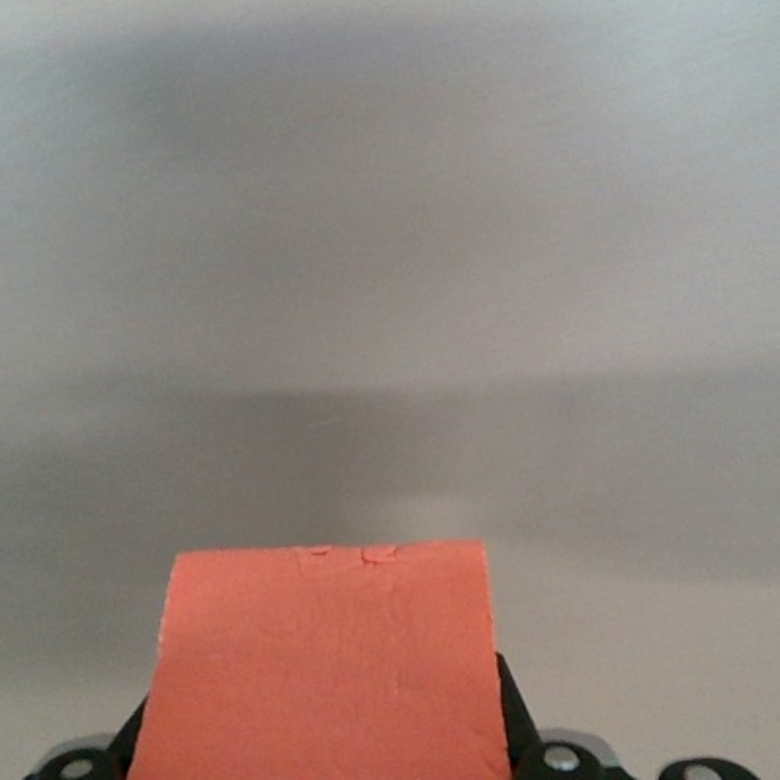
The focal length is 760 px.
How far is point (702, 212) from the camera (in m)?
0.208
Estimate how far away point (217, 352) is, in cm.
24.6
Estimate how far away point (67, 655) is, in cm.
31.6
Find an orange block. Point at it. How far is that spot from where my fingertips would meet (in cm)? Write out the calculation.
Where the fingertips would meet: at (340, 685), depth ≈ 16.4 cm
Orange block: at (321, 737), depth ≈ 11.3 cm
Forward = object depth - fingertip depth = 11.3 - 16.4 = -5.1 cm
Right of the fingertips ≈ 0.1 cm
Down from the fingertips ≈ -1.0 cm
Straight-line distance = sqrt(forward^2 + right^2 + down^2) = sqrt((-5.1)^2 + 0.1^2 + (-1.0)^2) = 5.2 cm
